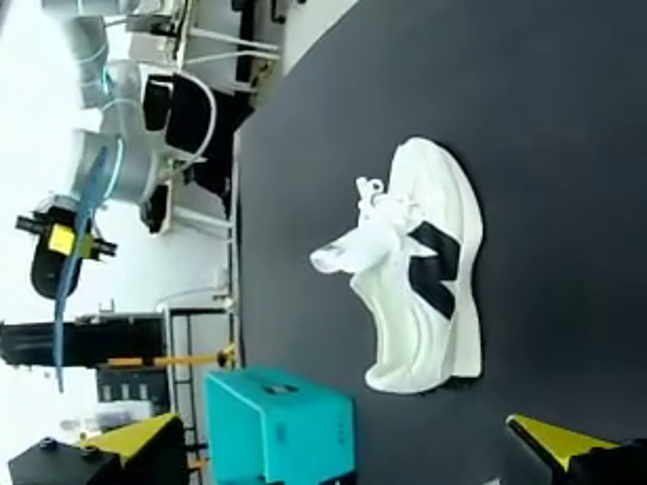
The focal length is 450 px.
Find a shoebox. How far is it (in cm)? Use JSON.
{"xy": [281, 433], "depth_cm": 63.0}
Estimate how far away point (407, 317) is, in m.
0.452
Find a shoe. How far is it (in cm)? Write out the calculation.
Pixel: (407, 256)
Endpoints: (315, 266), (473, 266)
Size in pixels = 473 − 315 = 158 px
Real size ≈ 17.2 cm
Distance from the camera = focal length × real size ÷ size in pixels = 450 × 17.2 ÷ 158 = 49.0 cm
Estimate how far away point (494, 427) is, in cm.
44.5
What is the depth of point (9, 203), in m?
2.701
